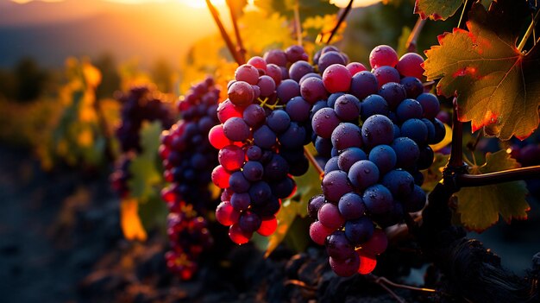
**Question:** What is the true length of the grape stem at column 456, row 139, not its size in pixels, in metres? Round it.
**Answer:** 0.04

**Question:** How much length does the grape cluster at column 369, row 152 have, in metres? Round it.
**Answer:** 0.13

**Question:** Tell me which of the grape cluster at column 369, row 152 and the green leaf at column 292, row 210 sits nearer to the lens.
**Answer:** grape cluster

**Question:** Along the viewing direction, how far away is the grape stem at column 456, row 139, in metres? Round it.
**Answer:** 0.40

**Question:** How far is the single grape at column 347, row 136 from me, looking through this camera, in metres? Round it.
**Answer:** 0.37

